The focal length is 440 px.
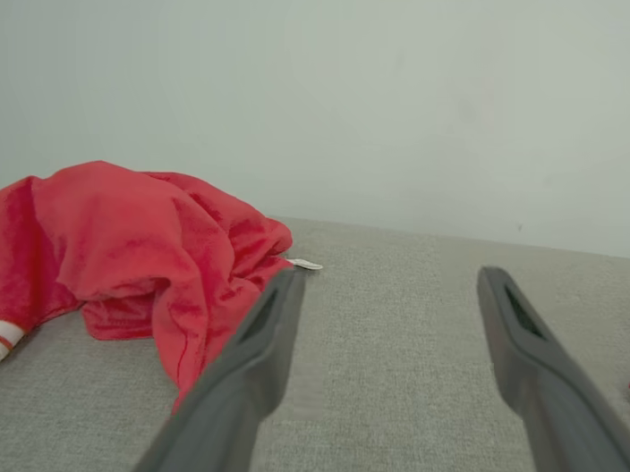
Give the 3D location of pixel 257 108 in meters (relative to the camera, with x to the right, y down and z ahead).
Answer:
(-0.079, -0.178, 0.625)

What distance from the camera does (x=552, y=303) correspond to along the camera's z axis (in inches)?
12.14

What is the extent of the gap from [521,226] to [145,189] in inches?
23.49

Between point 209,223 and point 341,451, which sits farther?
point 209,223

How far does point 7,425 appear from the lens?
223 mm

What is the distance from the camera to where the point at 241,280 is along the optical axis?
27.0 centimetres

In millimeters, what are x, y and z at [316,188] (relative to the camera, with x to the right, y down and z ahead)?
(4, -72, 672)

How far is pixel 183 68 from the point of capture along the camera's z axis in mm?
609

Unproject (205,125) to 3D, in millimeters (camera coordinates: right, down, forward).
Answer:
(-153, -157, 645)

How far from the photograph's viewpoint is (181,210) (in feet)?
0.827

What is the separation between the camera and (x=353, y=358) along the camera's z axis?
10.11 inches

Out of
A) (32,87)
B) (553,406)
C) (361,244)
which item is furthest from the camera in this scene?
(32,87)

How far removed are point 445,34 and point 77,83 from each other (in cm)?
50.2

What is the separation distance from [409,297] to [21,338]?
0.232 metres

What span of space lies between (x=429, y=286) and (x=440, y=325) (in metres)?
0.044

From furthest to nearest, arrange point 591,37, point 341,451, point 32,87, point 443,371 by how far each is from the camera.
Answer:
point 32,87, point 591,37, point 443,371, point 341,451

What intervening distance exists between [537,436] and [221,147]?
2.084 feet

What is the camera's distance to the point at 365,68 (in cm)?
58.1

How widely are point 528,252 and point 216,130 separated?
1.500ft

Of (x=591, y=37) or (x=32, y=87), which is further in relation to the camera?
(x=32, y=87)

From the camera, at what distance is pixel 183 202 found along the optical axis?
0.253m

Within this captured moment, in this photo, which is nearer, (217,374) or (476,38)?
(217,374)

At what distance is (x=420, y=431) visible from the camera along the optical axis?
21.5 cm
